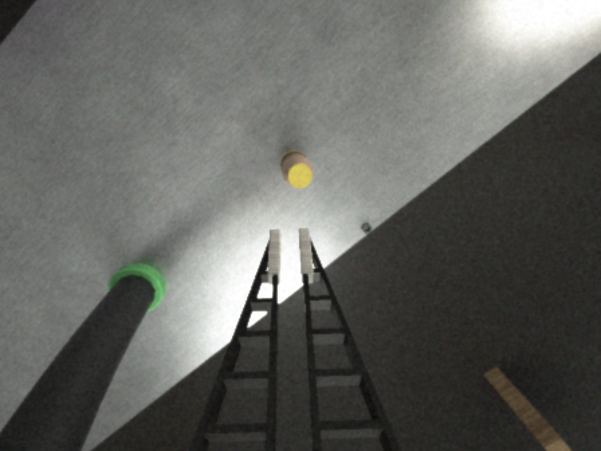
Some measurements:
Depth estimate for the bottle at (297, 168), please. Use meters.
0.355 m.
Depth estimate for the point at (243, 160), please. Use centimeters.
44.4 cm.
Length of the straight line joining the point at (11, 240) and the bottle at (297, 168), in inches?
19.2 in.
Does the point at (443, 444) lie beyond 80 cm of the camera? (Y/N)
Y.
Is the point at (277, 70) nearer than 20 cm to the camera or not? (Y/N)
N.
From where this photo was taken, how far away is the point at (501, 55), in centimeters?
42.9 cm.
